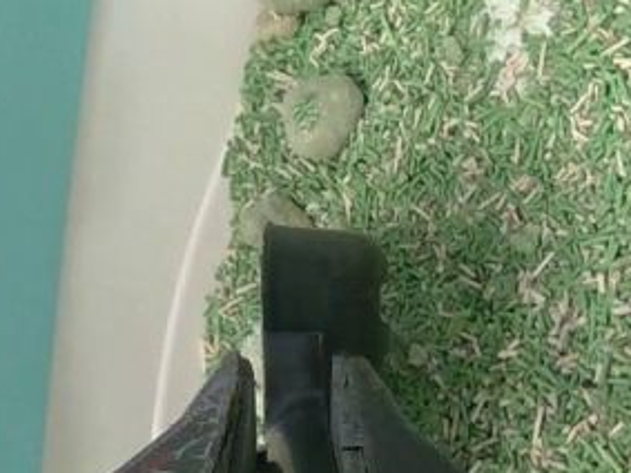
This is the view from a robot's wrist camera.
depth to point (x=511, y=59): 27.5 centimetres.
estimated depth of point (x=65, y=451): 29.5 centimetres.
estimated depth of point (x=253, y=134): 33.6 centimetres.
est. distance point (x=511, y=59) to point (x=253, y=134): 10.6 centimetres.
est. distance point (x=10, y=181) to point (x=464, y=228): 14.4 centimetres.
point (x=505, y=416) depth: 23.9 centimetres.
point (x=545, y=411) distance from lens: 22.9 centimetres.
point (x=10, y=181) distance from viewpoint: 27.8 centimetres.
